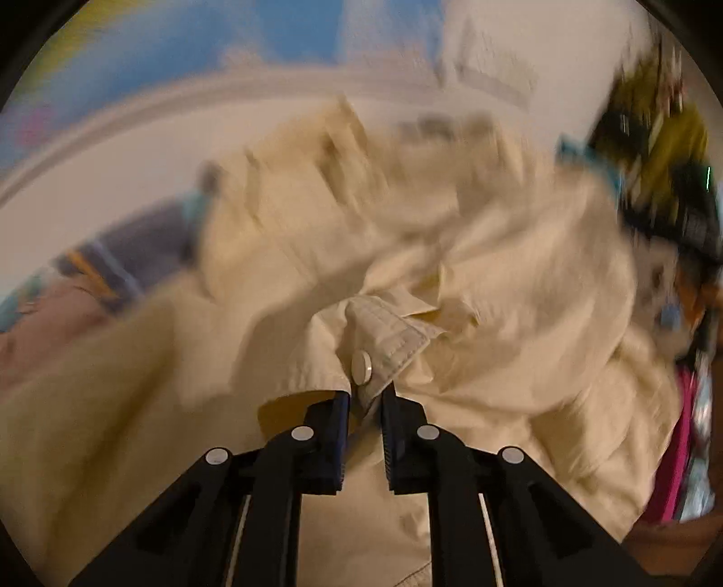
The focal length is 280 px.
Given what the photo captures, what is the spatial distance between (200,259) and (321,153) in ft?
0.54

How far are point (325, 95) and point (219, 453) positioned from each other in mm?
281

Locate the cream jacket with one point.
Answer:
[519,289]

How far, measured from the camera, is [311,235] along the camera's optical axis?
0.22 metres

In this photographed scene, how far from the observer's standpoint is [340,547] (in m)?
0.10

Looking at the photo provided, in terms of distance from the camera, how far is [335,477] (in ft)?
0.21

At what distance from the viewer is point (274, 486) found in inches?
2.13

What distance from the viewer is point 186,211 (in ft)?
0.65

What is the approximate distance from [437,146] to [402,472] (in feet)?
0.88

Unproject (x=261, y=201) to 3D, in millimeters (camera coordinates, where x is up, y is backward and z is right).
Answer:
(90, -209, -85)

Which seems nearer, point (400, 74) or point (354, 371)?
point (354, 371)

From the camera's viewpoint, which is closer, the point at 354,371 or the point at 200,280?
the point at 354,371

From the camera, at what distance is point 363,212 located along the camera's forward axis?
9.53 inches

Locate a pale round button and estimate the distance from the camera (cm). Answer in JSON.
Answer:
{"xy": [361, 364], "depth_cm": 11.0}

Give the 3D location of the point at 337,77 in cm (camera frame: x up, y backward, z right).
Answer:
(21.7, -19.3, -2.4)

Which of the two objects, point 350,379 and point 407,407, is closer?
point 407,407

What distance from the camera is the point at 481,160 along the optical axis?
230 millimetres

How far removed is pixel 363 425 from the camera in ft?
0.34

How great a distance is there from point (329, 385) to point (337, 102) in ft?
0.85
